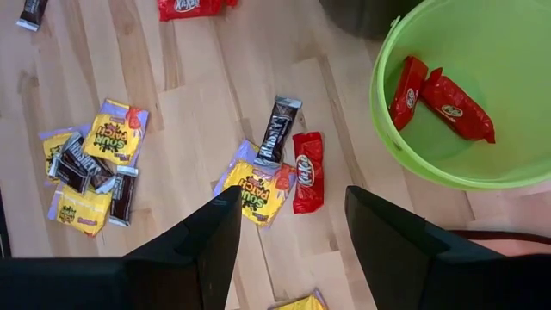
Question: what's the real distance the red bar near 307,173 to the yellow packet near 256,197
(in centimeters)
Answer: 7 centimeters.

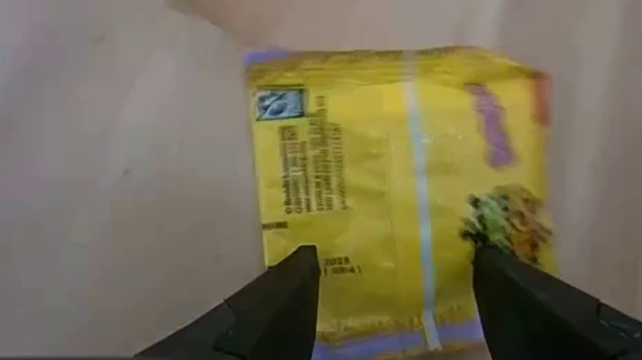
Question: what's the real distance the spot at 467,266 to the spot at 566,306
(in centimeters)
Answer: 4 centimeters.

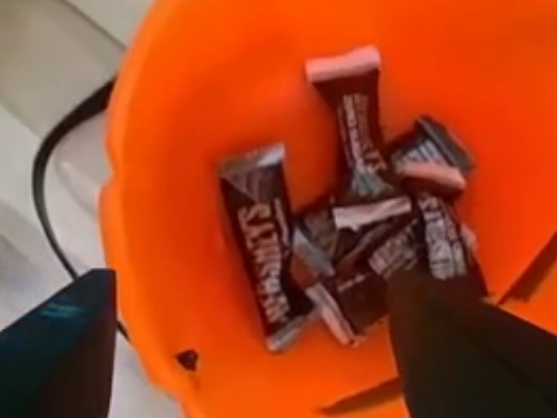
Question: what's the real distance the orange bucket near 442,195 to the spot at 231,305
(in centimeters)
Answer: 10 centimeters.

